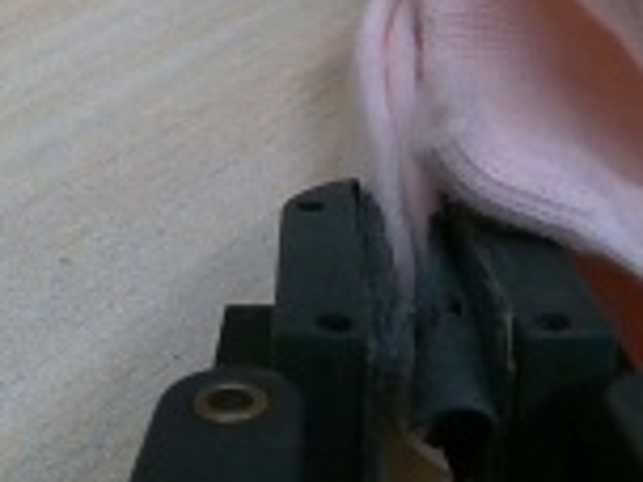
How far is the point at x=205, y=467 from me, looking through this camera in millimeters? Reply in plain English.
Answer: Approximately 58 mm.
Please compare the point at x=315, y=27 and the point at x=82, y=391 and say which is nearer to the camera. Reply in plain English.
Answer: It looks like the point at x=82, y=391 is nearer.
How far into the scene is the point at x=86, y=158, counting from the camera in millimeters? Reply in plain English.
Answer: I'd estimate 119 mm.
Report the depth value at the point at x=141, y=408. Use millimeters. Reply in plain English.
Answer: 105 mm or so.
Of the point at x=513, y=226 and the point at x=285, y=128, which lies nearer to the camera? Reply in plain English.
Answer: Closer: the point at x=513, y=226
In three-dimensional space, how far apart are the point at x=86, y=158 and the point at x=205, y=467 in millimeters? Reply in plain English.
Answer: 70 mm
